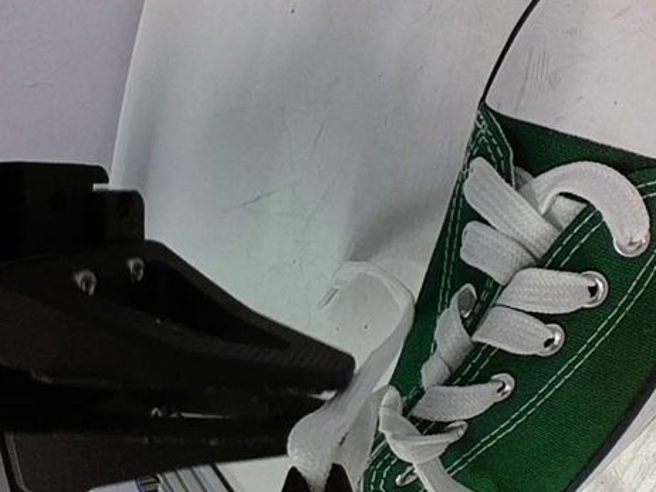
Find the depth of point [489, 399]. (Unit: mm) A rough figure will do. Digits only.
117

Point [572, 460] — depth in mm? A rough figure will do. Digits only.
119

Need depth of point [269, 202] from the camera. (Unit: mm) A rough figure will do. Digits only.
290

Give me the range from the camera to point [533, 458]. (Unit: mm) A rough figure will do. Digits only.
125

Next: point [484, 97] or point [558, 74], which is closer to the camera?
point [558, 74]

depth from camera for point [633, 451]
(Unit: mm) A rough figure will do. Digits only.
129

